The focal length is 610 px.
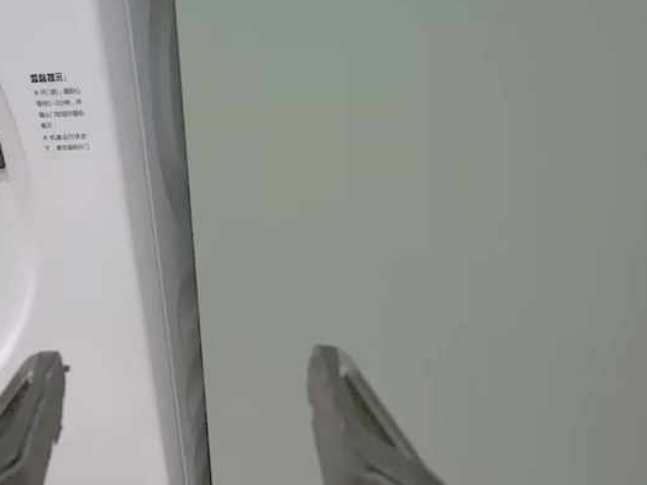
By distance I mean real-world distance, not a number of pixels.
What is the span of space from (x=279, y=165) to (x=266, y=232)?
1.80 inches

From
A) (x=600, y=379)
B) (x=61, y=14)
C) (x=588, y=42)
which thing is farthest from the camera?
(x=600, y=379)

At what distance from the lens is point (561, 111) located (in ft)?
1.208

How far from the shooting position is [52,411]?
8.6 cm

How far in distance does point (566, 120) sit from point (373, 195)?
10.9 centimetres

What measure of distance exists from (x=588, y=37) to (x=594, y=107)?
39 mm

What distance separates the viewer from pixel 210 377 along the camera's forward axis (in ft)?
1.457

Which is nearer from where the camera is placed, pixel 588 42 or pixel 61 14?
pixel 61 14

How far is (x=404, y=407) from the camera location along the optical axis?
465 millimetres

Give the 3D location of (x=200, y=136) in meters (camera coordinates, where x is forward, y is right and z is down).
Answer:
(0.357, -0.073, -0.063)

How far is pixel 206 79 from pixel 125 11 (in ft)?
0.190

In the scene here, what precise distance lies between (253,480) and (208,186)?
268 millimetres

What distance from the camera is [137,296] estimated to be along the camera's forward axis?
0.403m

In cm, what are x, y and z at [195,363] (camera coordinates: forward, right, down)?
(47.2, -10.1, 9.8)

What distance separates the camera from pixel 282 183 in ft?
1.232

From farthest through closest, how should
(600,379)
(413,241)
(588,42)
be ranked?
(600,379)
(413,241)
(588,42)

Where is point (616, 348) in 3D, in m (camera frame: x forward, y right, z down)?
(0.449, 0.189, 0.071)

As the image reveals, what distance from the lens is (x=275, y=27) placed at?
0.333 meters

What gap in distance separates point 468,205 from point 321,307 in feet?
0.367

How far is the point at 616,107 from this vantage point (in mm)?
370

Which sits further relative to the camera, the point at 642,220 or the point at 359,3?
the point at 642,220

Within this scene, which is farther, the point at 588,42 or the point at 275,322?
the point at 275,322

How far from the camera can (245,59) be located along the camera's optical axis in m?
0.340
